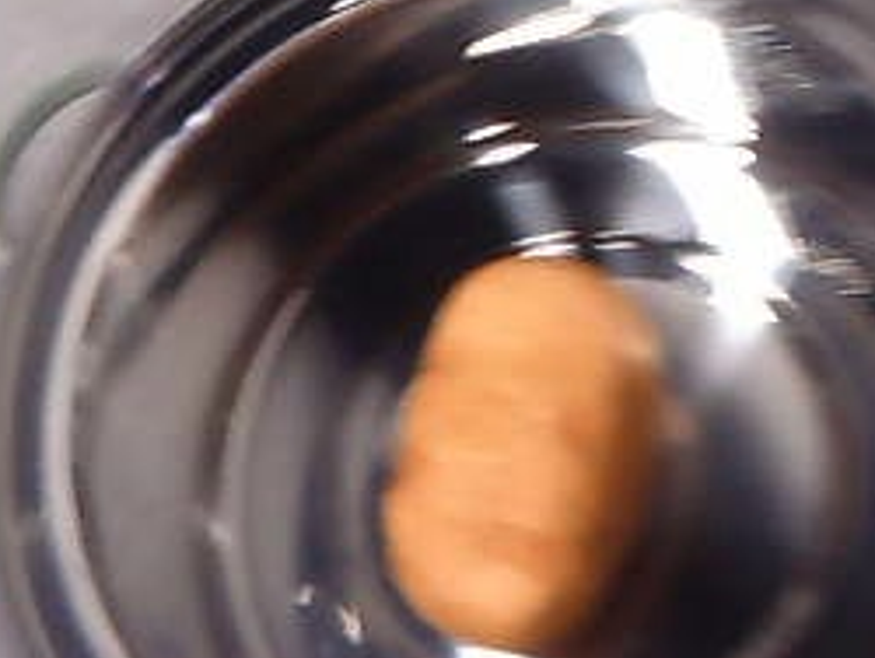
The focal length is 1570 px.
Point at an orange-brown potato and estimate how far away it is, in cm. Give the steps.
Location: (526, 449)
Opposite edges: (468, 642), (590, 262)
Size in the image = sqrt((590 - 468)^2 + (642 - 262)^2) = 399 px
Physical size ≈ 9.0 cm
Distance from the camera = focal length * physical size / size in the image = 1570 * 9.0 / 399 = 35.4 cm
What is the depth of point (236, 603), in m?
0.39
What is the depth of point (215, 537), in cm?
40.1
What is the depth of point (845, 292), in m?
0.38
